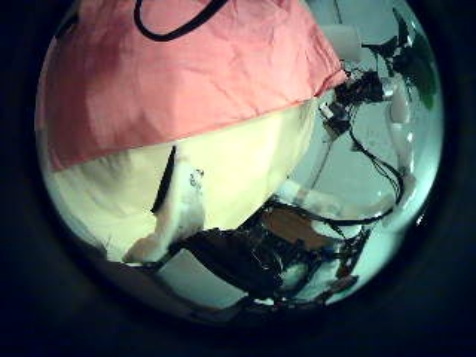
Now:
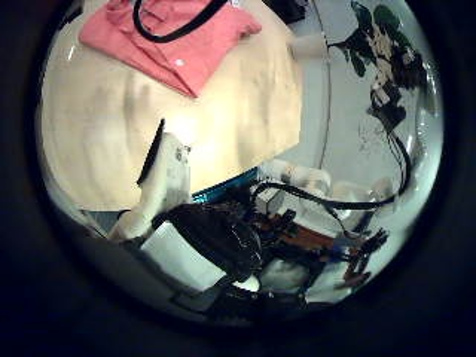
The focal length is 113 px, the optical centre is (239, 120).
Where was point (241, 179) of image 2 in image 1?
hidden
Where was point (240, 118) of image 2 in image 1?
[258, 171]
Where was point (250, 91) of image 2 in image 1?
[273, 130]
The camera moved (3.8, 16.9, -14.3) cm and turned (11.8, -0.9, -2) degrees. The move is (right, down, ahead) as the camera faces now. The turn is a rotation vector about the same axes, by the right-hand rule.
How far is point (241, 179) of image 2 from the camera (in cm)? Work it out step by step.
In image 1: hidden, so can't triangulate
Depth ≈ 45.1 cm
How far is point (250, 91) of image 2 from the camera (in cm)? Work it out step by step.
In image 1: (273, 130)
Lens distortion: small
Corrected for the turn = (273, 130) rotated by (-11.8, 0.9, 2) degrees = (276, 156)
Shift in y = 156 - 91 = 65 px
Pixels from centre = 156 - 120 = 36 px
Depth = (focal length * move down - pixels from centre * move ahead) / shift = (113 * 16.9 - 36 * (-14.3)) / 65 = (1909.7 - (-514.8)) / 65 = 2424.5 / 65 = 37.3 cm
